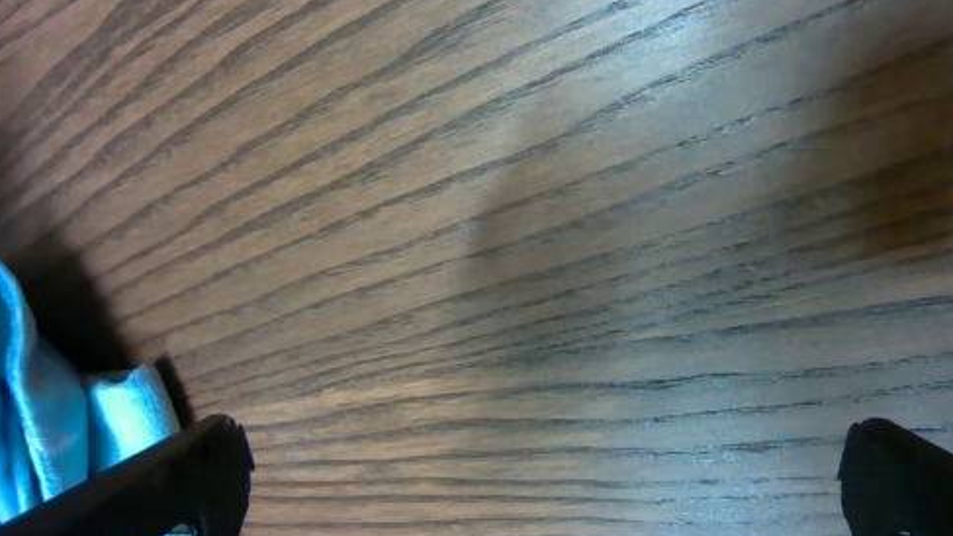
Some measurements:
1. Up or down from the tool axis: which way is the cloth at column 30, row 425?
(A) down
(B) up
A
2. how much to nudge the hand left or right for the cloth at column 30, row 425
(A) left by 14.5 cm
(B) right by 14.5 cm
A
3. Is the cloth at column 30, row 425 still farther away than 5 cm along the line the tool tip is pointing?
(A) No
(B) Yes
B
